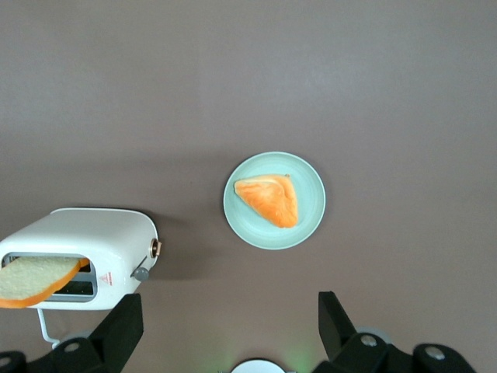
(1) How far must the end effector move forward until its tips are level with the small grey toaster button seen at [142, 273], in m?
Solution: ~0.324 m.
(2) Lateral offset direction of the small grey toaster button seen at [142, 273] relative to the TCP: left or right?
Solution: Left.
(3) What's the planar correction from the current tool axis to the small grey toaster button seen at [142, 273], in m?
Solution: Left by 0.173 m and down by 0.133 m.
